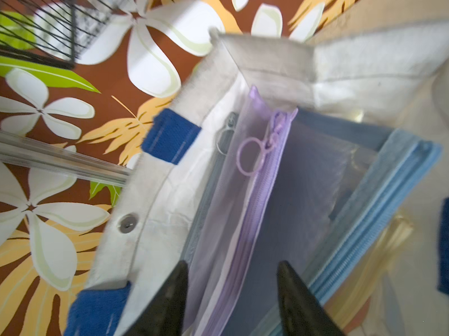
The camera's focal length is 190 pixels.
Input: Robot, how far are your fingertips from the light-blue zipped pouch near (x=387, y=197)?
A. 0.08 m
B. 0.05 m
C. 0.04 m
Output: A
